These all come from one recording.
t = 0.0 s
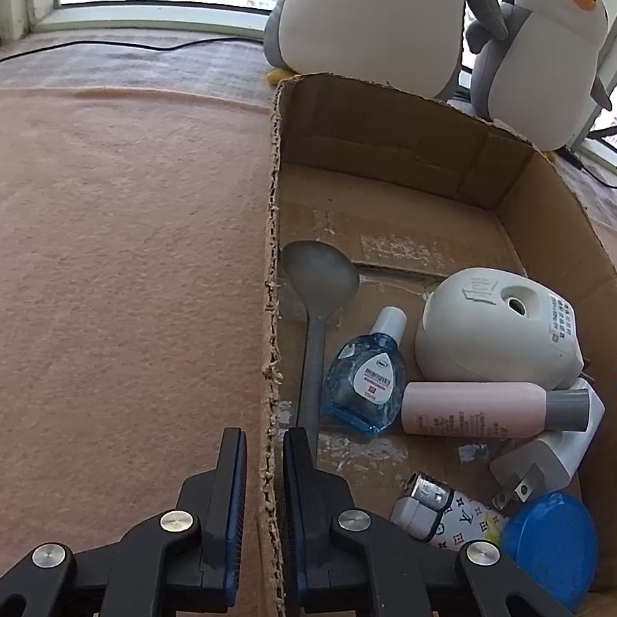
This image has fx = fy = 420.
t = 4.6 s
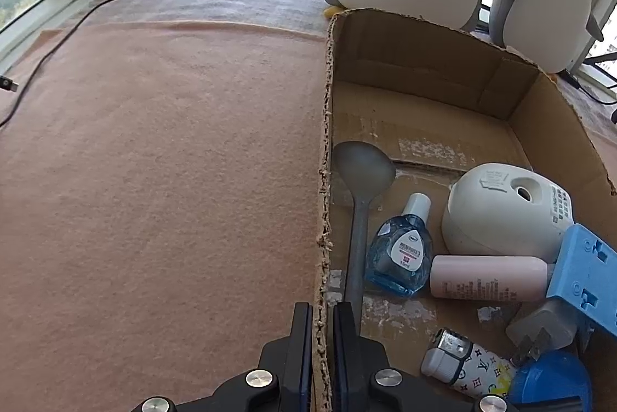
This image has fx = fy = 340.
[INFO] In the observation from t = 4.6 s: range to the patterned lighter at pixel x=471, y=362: 0.126 m
